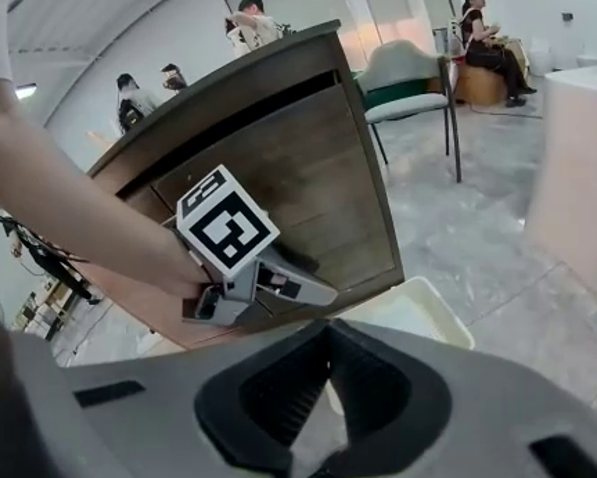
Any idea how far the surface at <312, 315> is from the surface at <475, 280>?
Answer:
~57.8 cm.
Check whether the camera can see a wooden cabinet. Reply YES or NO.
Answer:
YES.
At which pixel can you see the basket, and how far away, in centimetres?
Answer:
<421, 313>, 55.0 cm
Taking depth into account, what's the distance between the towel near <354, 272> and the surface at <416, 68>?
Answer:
I'd need a view that shows the towel, and this one doesn't.
